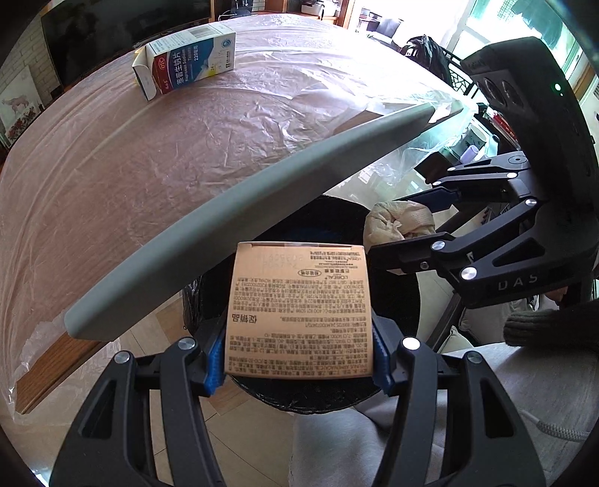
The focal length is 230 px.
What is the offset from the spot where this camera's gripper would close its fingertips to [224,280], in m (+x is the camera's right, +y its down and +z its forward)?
(-0.071, -0.001, 0.088)

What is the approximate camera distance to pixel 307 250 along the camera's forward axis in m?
0.096

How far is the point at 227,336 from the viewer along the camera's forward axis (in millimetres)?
77

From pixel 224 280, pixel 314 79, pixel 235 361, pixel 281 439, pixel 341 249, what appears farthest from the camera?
pixel 281 439

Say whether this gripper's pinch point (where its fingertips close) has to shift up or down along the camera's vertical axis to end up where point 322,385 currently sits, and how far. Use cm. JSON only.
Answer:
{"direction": "down", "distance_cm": 10.2}

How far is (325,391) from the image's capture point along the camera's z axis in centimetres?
18.9

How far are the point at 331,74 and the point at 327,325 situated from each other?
0.221 m

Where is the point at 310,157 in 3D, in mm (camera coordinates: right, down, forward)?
(7, -41, 103)

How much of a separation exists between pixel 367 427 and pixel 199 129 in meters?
0.370

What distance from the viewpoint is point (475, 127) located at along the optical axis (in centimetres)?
52.4

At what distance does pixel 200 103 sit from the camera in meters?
0.142

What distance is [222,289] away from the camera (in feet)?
0.712

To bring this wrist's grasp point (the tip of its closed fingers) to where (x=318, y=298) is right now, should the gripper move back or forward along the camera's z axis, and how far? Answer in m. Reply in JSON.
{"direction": "back", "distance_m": 0.044}

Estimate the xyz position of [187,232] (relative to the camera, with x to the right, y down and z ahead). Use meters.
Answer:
(-0.041, -0.005, 0.081)

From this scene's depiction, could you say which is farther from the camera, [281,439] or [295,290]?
[281,439]

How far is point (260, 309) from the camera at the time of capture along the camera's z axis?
8.3 centimetres

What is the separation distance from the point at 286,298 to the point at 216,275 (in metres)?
0.153

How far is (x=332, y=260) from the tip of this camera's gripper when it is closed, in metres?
0.048

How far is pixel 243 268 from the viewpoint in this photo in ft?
0.297

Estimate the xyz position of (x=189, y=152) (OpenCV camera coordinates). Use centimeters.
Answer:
(-6.5, -5.6, 12.0)

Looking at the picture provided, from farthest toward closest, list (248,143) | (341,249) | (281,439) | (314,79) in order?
(281,439) > (314,79) > (248,143) > (341,249)

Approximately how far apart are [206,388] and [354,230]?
243 mm

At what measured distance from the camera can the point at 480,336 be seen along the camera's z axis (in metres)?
0.626

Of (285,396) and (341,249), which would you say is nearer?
(341,249)

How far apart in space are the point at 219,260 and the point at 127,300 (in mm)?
48

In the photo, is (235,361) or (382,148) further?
(382,148)

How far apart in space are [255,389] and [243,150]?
0.191 metres
